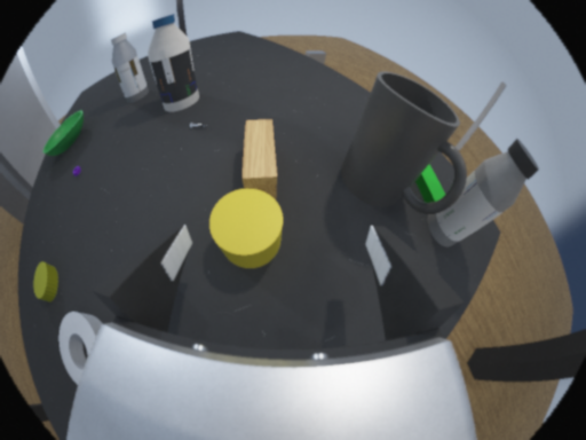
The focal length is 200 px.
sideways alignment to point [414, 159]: 9.6 centimeters to the right
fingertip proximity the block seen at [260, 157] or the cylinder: the cylinder
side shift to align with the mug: 8.3 centimeters to the right
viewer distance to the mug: 11.5 centimeters
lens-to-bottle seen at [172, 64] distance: 16.6 centimeters
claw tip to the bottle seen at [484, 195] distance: 16.1 centimeters
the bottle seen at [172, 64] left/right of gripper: left
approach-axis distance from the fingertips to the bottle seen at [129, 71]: 22.5 centimeters
